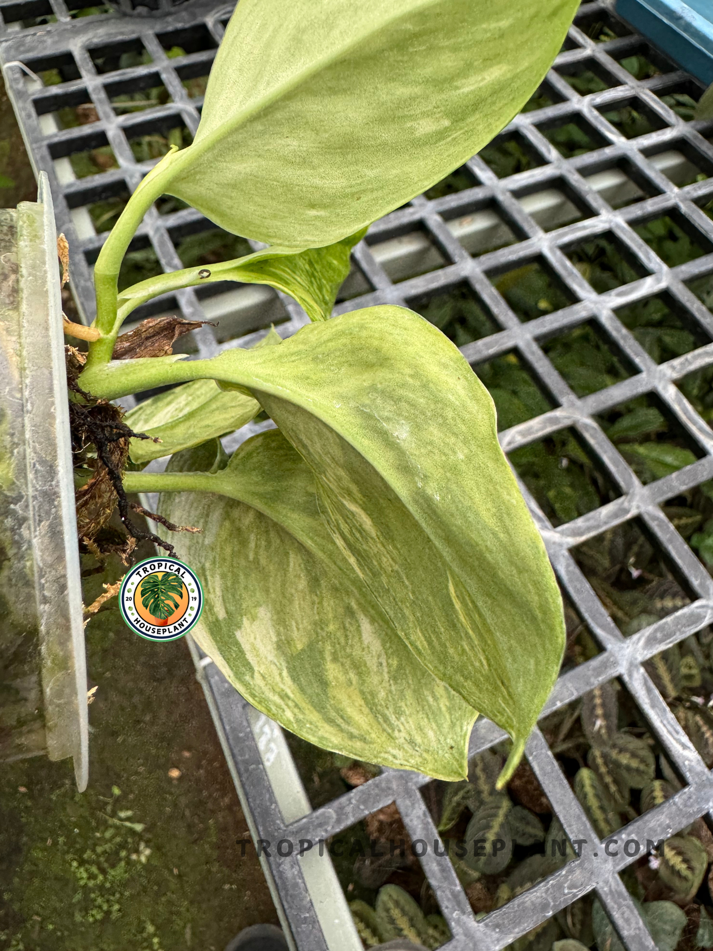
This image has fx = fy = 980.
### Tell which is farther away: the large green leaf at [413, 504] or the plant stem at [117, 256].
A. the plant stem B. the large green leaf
A

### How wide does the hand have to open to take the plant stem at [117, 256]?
0.6cm

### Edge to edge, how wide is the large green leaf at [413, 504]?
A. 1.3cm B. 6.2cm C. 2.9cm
B

